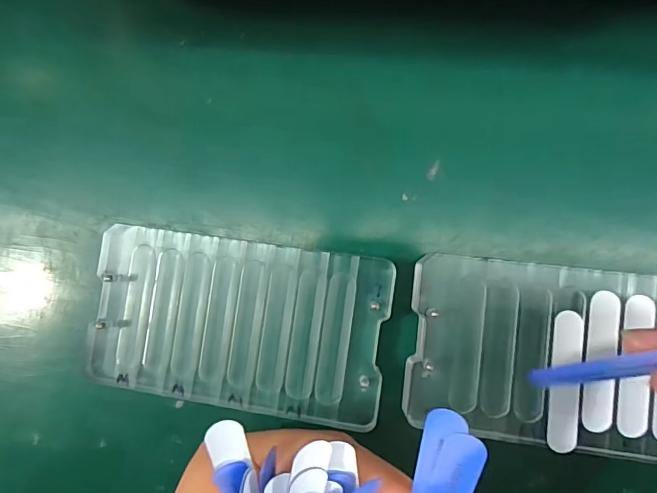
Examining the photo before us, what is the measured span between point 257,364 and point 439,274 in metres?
0.08

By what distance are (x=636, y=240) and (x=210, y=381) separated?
0.18m

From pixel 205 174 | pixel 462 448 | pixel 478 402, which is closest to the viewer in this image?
pixel 462 448

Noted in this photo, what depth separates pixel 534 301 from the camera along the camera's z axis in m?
0.18

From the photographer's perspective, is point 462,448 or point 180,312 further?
point 180,312

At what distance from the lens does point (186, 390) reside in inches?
6.97

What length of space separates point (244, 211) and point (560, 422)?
0.489 feet

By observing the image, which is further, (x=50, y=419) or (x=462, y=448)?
(x=50, y=419)

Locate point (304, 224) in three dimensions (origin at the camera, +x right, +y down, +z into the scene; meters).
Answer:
(-0.011, -0.010, 0.191)

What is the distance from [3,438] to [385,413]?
0.565 ft

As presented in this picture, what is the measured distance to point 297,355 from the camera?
178mm

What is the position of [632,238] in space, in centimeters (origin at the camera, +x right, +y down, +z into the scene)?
(12.0, -0.3, 18.8)

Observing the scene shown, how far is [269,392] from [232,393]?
15 millimetres

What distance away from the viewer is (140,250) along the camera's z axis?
0.586 feet

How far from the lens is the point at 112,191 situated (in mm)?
193

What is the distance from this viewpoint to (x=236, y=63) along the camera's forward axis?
0.649ft

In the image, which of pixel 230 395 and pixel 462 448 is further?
pixel 230 395

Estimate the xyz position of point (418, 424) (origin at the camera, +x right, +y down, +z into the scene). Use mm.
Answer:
(34, 68, 174)

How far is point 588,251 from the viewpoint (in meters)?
0.19

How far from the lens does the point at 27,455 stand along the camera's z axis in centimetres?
18.6

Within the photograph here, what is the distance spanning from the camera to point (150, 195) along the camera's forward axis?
7.64 inches

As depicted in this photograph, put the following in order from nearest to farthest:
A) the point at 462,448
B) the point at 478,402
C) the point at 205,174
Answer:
the point at 462,448 → the point at 478,402 → the point at 205,174
